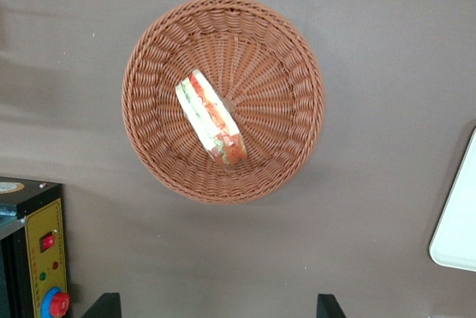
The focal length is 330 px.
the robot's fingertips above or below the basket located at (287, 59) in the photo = Below
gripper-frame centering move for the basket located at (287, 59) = 7.4 centimetres to the right and 19.0 centimetres up
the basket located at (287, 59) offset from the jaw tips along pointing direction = 35.8 centimetres
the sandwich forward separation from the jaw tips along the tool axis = 29.2 centimetres
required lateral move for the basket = Right
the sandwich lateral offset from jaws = 3.2 centimetres to the left
